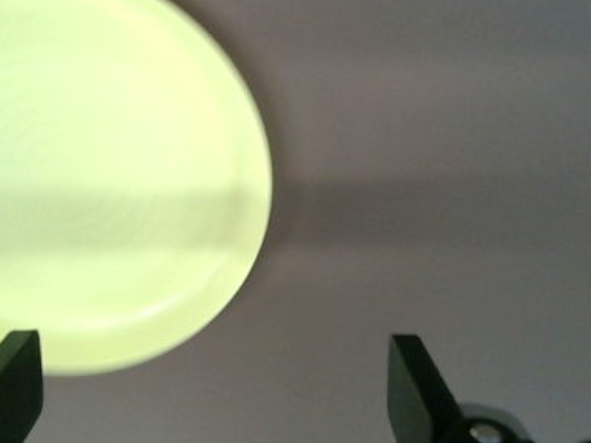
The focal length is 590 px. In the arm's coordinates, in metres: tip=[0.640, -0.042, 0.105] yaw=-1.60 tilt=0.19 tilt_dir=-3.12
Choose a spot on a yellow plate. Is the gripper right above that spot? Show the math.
Yellow plate: at (37, 145)
Spot straight below the gripper: (230, 202)
Offset right in the picture ~ -0.082 m
Offset up in the picture ~ 0.027 m
Picture right, in the arm's axes = (cos(yaw), sin(yaw)) = (cos(-1.60), sin(-1.60)) = (-0.029, -1.000)
Picture up, in the arm's axes = (-sin(yaw), cos(yaw)) = (1.000, -0.029)
Move = offset right * picture right + offset up * picture up = -0.082 * (-0.029, -1.000) + 0.027 * (1.000, -0.029) = (0.029, 0.081) m
Target = tip + move = (0.640, -0.042) + (0.029, 0.081) = (0.669, 0.039) m
Distance to move = sqrt(0.029**2 + 0.081**2) = 0.086 m
Lined up (within 0.02 m)? 0.086 >= 0.02, so no
